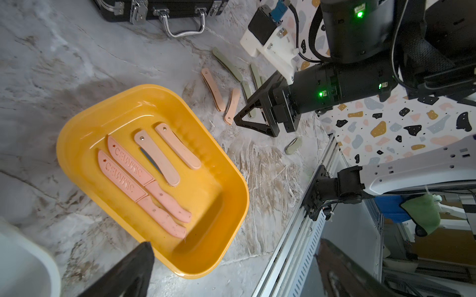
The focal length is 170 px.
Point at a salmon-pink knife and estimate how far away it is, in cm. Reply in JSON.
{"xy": [119, 154], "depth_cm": 23.9}
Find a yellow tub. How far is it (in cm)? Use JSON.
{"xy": [210, 192], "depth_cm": 31.8}
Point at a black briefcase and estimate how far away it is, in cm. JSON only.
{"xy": [134, 11], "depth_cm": 27.6}
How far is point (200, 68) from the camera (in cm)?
37.2
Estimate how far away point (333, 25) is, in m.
0.16
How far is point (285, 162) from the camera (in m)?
0.49
